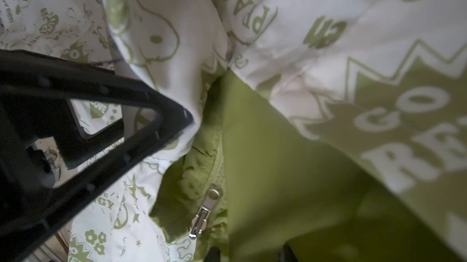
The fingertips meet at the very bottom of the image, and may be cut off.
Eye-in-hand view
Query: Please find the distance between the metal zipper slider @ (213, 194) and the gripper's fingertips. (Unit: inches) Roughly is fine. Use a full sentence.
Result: Right now, the metal zipper slider @ (213, 194) is 2 in from the gripper tips.
